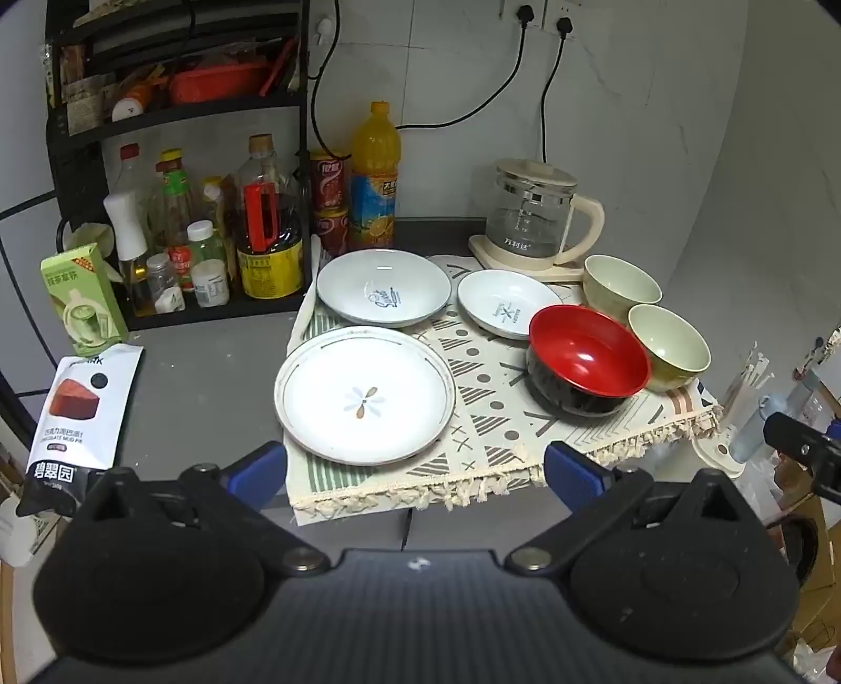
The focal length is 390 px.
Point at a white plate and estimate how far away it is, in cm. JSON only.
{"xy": [366, 395], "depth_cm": 45.0}
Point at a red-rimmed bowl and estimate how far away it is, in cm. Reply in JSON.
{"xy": [585, 364], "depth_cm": 50.8}
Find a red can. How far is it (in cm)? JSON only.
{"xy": [328, 172], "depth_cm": 58.3}
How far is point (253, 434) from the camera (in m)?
0.401
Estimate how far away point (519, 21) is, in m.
0.508
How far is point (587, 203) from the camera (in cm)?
59.9
